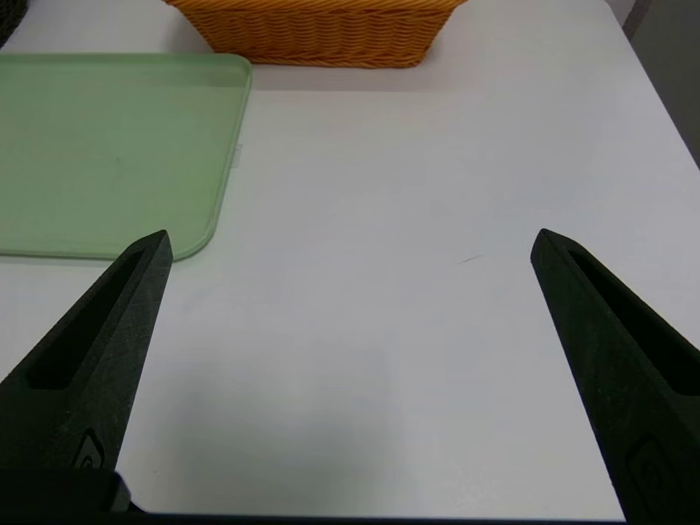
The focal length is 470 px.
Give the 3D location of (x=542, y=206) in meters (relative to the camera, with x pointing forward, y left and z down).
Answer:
(0.396, -0.154, -0.045)

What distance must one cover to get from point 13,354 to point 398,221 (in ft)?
0.971

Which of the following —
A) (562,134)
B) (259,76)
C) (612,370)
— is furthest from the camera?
(259,76)

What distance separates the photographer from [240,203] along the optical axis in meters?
0.388

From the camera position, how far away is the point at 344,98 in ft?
1.549

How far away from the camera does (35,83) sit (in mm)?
475

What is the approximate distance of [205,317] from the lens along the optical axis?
0.326m

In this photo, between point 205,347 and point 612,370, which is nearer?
point 612,370

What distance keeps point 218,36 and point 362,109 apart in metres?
0.167

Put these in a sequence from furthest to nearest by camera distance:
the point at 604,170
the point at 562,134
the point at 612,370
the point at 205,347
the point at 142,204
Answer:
the point at 562,134, the point at 604,170, the point at 142,204, the point at 205,347, the point at 612,370

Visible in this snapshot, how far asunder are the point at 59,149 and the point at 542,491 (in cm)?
46.6

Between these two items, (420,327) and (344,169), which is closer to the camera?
(420,327)

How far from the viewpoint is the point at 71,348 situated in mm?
80

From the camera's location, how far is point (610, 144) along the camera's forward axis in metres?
0.442

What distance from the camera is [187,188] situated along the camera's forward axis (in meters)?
0.394

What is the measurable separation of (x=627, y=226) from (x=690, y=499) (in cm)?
36.4

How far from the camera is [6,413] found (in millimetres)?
64

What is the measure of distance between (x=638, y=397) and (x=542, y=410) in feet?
0.782

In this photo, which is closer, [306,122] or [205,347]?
[205,347]

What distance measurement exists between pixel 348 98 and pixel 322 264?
0.204 meters

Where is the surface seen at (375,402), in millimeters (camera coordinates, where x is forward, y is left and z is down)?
(297, -15, 87)

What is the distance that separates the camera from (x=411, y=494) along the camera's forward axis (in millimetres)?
267

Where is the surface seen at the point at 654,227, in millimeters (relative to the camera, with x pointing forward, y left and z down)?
(386, -235, -27)
